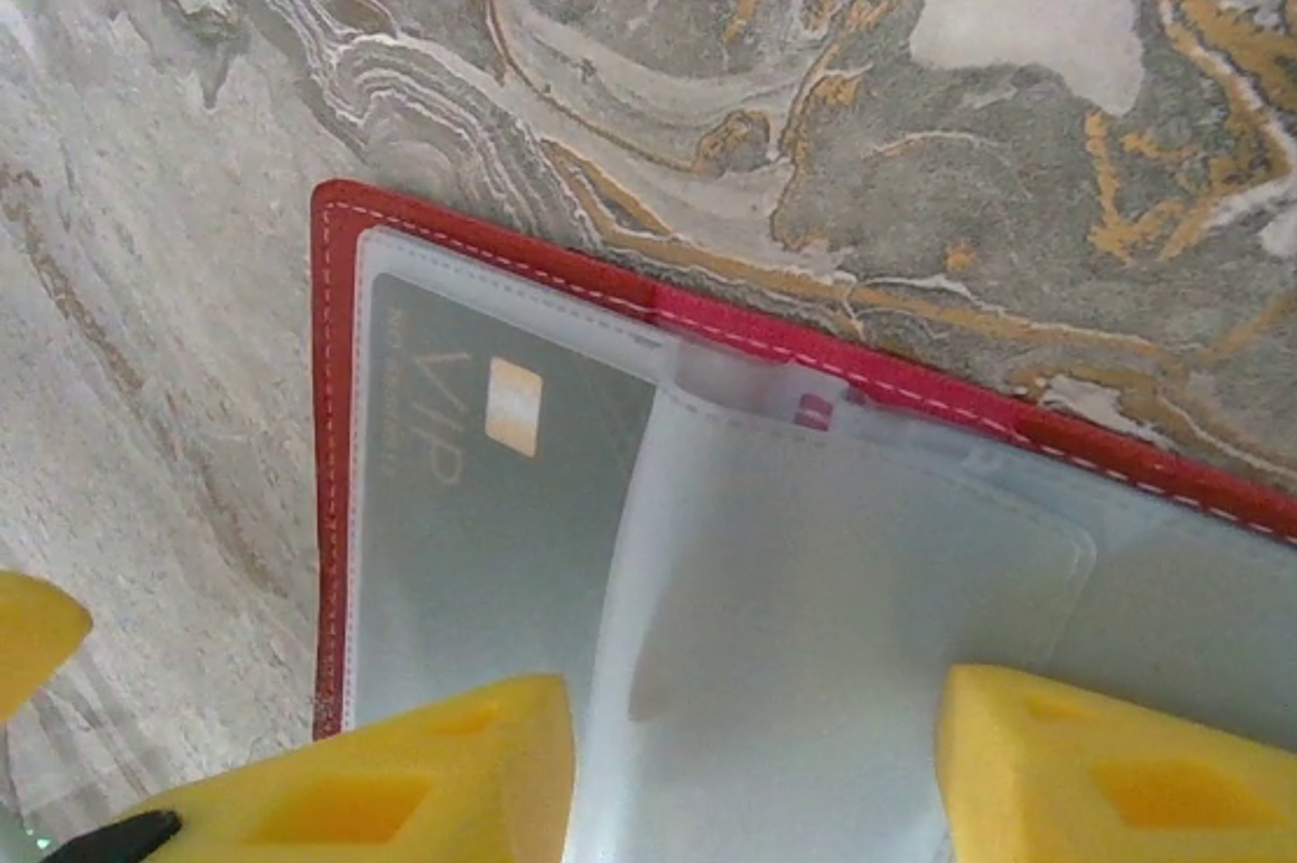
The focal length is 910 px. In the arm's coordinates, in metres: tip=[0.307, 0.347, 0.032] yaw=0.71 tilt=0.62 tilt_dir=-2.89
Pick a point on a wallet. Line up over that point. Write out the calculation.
Wallet: pixel (728, 516)
Going straight down, the gripper lands at: (812, 666)
Offset right in the picture ~ -0.009 m
Offset up in the picture ~ 0.017 m
Picture right, in the arm's axes = (cos(yaw), sin(yaw)) = (cos(0.71), sin(0.71)) = (0.758, 0.652)
Picture up, in the arm's axes = (-sin(yaw), cos(yaw)) = (-0.652, 0.758)
Move = offset right * picture right + offset up * picture up = -0.009 * (0.758, 0.652) + 0.017 * (-0.652, 0.758) = (-0.018, 0.007) m
Goal = tip + move = (0.307, 0.347) + (-0.018, 0.007) = (0.289, 0.354) m
Distance to move = sqrt((-0.018)**2 + 0.007**2) = 0.019 m
Lined up already (within 0.02 m)? 0.019 < 0.02, so yes
